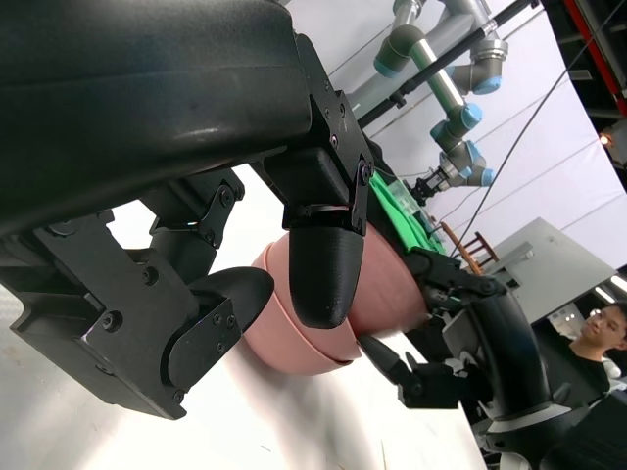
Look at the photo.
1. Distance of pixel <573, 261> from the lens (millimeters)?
1611
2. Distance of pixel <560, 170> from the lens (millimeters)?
2504
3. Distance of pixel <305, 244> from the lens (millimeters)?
137
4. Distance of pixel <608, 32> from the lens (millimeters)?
2675
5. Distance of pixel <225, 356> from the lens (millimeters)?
285
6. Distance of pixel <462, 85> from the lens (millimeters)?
2519
